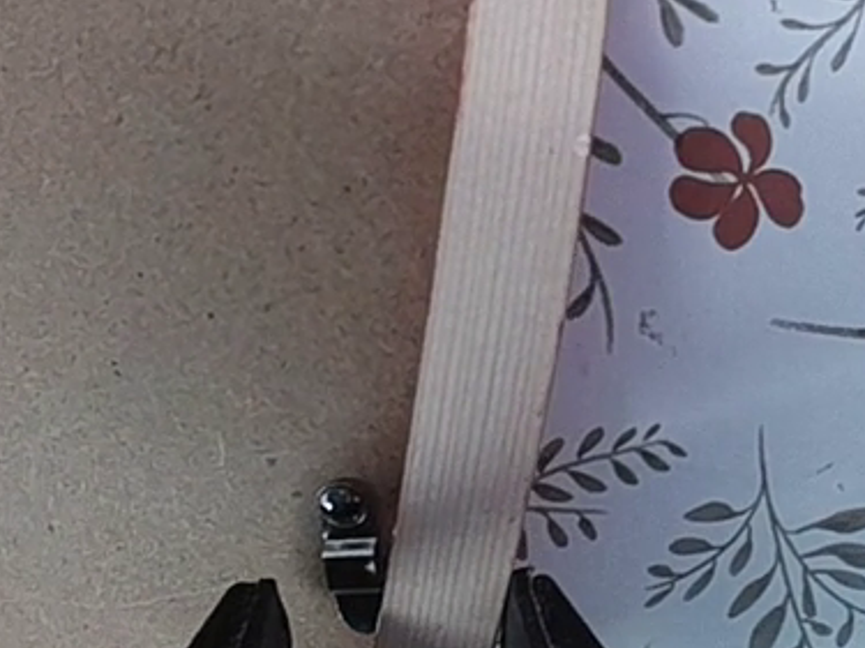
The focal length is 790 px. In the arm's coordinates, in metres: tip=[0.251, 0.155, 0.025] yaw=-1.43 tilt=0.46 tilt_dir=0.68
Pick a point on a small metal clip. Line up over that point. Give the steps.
Small metal clip: at (344, 506)
Going straight down, the gripper lands at: (401, 587)
Error right in the picture ≈ -0.011 m
Error up in the picture ≈ 0.008 m
Picture right, in the arm's axes = (cos(yaw), sin(yaw)) = (cos(-1.43), sin(-1.43)) = (0.140, -0.990)
Picture up, in the arm's axes = (-sin(yaw), cos(yaw)) = (0.990, 0.140)
Move = error right × picture right + error up × picture up = -0.011 × (0.140, -0.990) + 0.008 × (0.990, 0.140) = (0.006, 0.012) m
Goal = tip + move = (0.251, 0.155) + (0.006, 0.012) = (0.257, 0.167) m
Distance to move = √(0.006² + 0.012²) = 0.013 m
Already lined up (within 0.02 m)? 0.013 < 0.02, so yes
